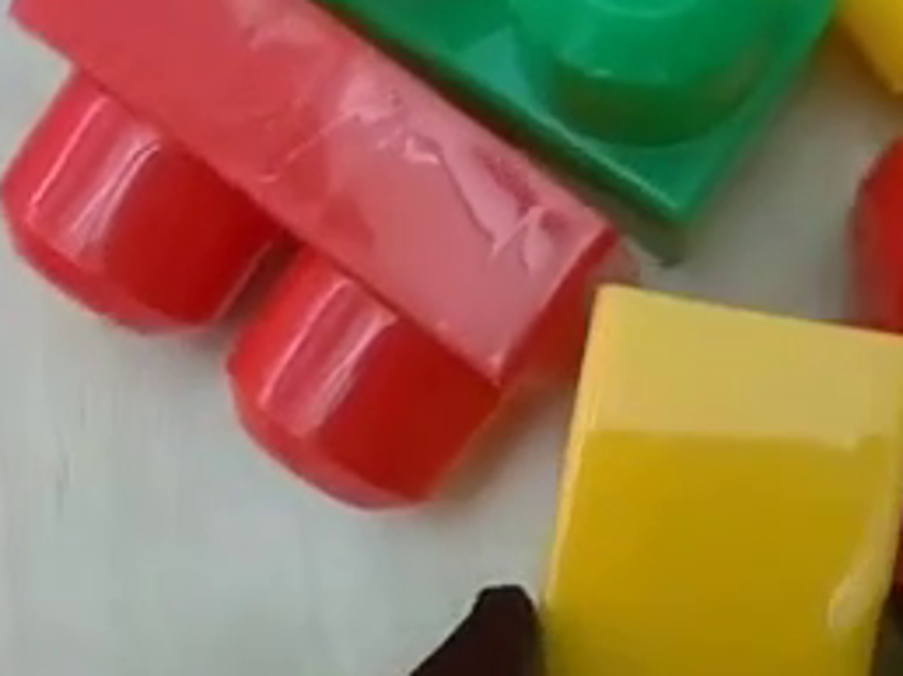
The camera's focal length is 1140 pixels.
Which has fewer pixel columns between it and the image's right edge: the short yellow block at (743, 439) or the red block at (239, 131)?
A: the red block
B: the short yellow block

B: the short yellow block

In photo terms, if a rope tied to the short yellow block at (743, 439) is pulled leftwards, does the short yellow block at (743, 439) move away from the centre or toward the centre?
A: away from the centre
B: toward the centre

B: toward the centre

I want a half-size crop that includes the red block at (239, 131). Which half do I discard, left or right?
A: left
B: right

B: right

